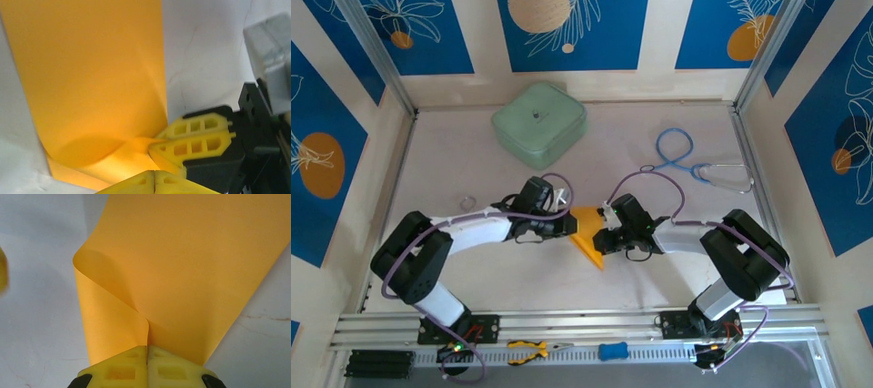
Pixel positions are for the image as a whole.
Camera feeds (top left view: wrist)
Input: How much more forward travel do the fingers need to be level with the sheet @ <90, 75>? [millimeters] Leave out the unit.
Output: 52
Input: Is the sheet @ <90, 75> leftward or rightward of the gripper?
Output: left
